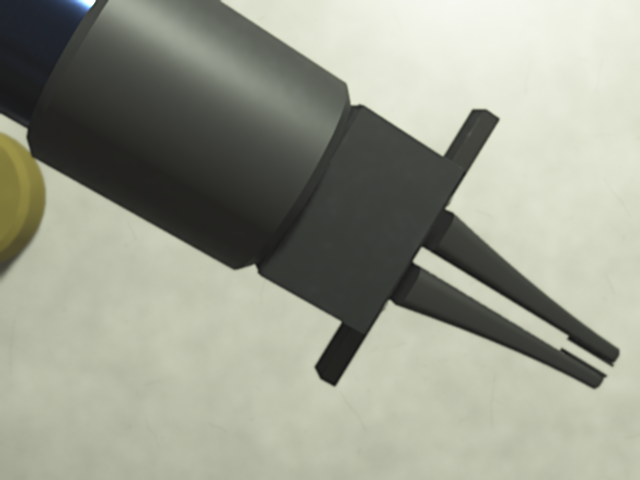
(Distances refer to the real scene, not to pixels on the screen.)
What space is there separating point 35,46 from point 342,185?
0.265 ft

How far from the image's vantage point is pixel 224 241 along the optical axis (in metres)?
0.200

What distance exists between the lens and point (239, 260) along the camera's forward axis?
0.674ft

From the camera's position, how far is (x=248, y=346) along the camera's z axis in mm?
476

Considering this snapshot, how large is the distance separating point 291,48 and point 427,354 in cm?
30.4

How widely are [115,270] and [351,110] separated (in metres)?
0.307

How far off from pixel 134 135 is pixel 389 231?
0.229 ft

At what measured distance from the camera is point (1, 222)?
44.2 centimetres

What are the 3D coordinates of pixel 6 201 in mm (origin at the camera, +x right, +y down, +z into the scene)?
(-177, -22, 442)

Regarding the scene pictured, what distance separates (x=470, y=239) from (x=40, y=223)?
1.079 ft

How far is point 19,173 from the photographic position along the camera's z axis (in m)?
0.443

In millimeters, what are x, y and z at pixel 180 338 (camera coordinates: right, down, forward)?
(-85, 60, 476)

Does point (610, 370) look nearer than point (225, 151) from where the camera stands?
No

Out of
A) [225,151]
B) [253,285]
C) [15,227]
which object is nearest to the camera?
[225,151]

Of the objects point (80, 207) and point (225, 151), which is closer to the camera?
point (225, 151)

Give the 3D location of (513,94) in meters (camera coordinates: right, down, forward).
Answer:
(0.119, -0.089, 0.481)

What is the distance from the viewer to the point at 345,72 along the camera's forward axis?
1.577ft

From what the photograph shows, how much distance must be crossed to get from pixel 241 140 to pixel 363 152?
3.4cm

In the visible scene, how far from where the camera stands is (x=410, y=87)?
0.481 metres

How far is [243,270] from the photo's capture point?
47.7 cm

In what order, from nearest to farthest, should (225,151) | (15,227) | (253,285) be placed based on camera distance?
(225,151), (15,227), (253,285)

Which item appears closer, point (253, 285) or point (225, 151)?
point (225, 151)

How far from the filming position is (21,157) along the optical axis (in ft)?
1.469
